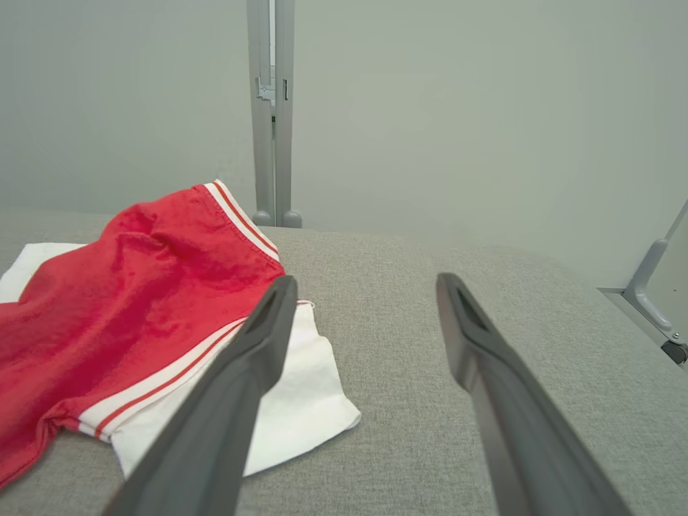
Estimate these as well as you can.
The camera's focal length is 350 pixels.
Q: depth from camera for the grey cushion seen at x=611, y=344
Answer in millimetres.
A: 306 mm.
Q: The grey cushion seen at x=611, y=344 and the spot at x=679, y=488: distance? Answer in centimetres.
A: The distance is about 13.2 cm.
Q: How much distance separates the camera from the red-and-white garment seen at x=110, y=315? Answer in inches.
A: Its depth is about 8.4 in.
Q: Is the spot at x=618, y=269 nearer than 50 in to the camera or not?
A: yes
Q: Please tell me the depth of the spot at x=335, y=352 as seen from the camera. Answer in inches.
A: About 10.0 in.
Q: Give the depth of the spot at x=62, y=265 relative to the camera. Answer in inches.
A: Approximately 8.7 in.
